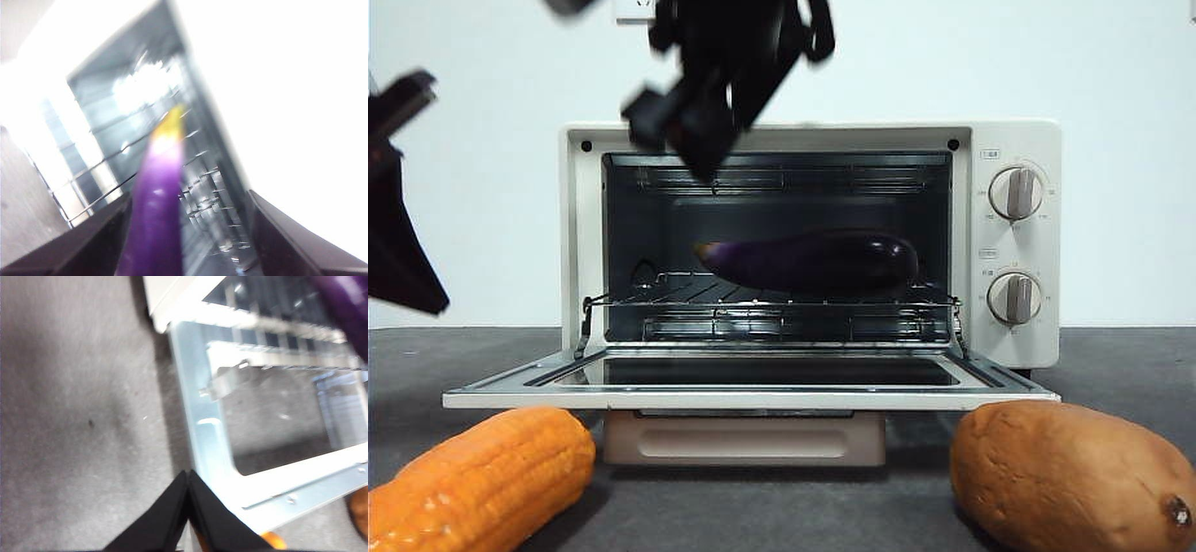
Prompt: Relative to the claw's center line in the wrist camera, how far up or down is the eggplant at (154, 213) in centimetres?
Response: Nudge it 4.0 cm down.

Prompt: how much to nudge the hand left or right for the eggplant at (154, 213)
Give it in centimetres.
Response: Roughly 2.4 cm to the left for the eggplant at (154, 213).

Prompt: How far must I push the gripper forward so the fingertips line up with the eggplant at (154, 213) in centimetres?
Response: 4.2 cm along the approach axis.

